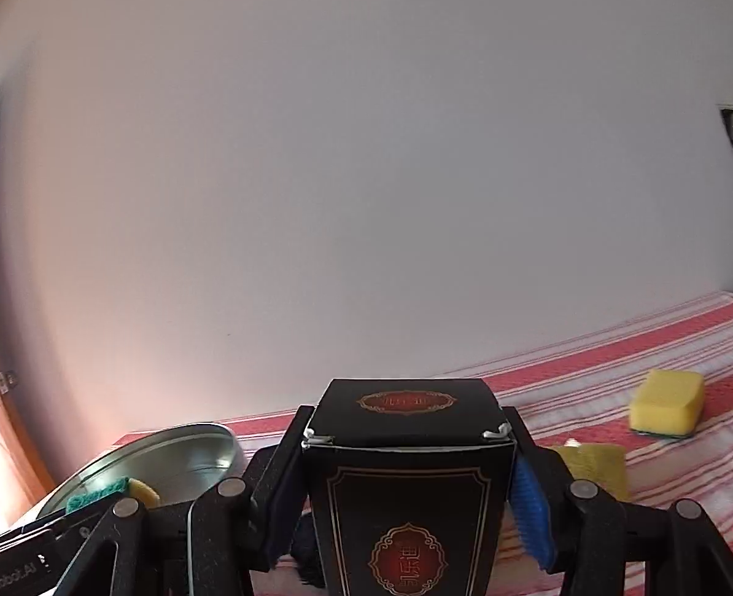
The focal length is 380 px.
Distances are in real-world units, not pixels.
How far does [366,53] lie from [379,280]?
32.5 centimetres

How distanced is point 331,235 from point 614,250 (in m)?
0.40

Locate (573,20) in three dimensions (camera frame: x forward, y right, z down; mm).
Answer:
(387, 291, -422)

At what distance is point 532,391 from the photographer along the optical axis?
379mm

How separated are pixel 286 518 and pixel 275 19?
24.74 inches

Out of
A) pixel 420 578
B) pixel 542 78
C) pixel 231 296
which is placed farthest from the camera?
pixel 231 296

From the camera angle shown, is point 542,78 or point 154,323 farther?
point 154,323

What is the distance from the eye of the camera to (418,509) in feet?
0.28

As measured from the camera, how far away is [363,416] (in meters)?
0.10

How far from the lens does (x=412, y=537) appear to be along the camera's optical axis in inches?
3.42

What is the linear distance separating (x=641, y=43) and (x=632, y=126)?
16.2cm

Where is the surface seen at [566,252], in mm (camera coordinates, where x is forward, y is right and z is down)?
(461, 269, -64)

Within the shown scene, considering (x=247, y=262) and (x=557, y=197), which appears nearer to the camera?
(x=557, y=197)

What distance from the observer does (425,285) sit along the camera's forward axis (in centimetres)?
50.3

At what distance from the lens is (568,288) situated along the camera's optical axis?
0.47 m

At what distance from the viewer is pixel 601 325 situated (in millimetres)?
469

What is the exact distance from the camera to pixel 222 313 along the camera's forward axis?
22.19 inches

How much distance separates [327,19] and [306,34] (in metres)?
0.04

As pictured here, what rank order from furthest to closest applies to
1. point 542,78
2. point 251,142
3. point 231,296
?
point 231,296
point 251,142
point 542,78

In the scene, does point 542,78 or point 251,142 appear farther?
point 251,142

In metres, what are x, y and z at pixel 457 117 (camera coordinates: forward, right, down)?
(0.451, 0.115, -0.241)

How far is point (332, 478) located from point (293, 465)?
11 millimetres

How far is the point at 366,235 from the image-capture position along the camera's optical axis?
0.50 meters
